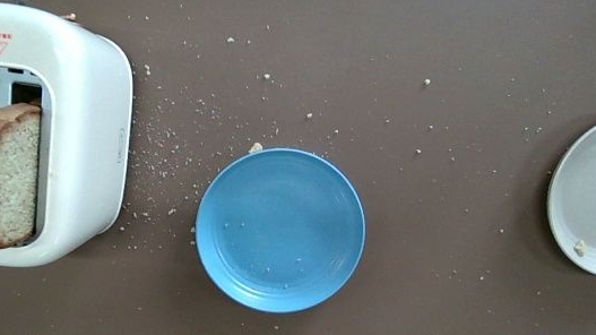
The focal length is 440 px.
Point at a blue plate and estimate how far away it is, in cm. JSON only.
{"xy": [279, 222], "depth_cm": 53.0}
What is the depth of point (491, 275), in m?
0.544
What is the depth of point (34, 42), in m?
0.346
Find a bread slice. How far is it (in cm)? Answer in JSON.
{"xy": [3, 139], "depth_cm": 30.8}
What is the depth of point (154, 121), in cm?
51.5
